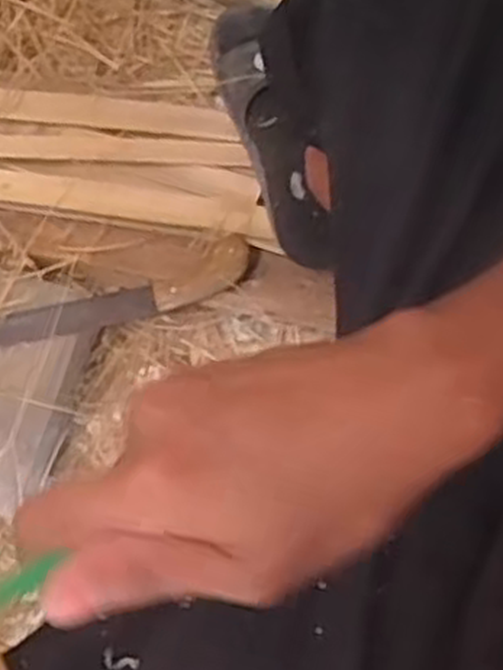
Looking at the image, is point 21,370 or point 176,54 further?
point 176,54

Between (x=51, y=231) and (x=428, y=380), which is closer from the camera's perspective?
(x=428, y=380)

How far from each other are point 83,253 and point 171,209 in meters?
0.092

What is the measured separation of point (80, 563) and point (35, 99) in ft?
2.242

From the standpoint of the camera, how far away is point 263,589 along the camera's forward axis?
258 mm

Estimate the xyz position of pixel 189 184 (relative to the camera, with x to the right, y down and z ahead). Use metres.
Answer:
(-0.059, -0.143, 0.847)

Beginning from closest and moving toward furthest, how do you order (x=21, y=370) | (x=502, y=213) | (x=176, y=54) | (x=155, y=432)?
(x=155, y=432), (x=502, y=213), (x=21, y=370), (x=176, y=54)

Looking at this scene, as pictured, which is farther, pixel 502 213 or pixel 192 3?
pixel 192 3

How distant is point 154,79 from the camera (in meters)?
0.929

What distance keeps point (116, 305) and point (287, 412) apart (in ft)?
1.888

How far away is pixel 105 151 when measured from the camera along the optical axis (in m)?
0.846

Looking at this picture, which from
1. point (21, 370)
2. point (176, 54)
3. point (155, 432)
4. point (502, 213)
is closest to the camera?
point (155, 432)

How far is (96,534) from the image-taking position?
10.07 inches

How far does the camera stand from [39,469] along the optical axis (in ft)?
2.697

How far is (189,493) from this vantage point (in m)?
0.252

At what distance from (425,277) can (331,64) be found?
0.143 metres

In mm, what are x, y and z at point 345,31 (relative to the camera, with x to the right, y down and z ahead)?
(55, -176, 510)

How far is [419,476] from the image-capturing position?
0.264 m

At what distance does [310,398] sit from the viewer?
0.878 ft

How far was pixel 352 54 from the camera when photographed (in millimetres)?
512

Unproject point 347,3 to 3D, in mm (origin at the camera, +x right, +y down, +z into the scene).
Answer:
(55, -189, 502)

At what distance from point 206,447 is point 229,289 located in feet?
1.841

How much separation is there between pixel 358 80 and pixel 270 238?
33.9cm
